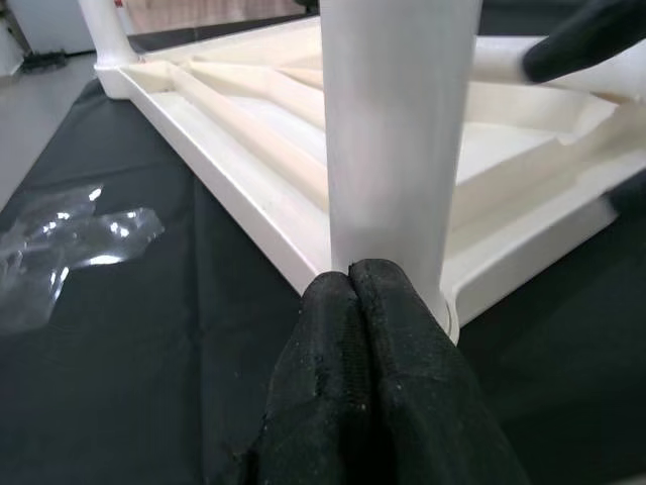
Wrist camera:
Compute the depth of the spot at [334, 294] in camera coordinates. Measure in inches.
3.0 inches

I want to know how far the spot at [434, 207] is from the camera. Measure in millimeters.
103 millimeters

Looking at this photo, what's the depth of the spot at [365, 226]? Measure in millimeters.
105 millimeters

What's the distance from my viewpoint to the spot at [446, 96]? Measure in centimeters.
8.8 centimeters

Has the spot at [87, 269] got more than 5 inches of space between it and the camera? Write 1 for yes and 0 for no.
1

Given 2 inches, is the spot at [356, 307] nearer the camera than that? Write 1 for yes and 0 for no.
0

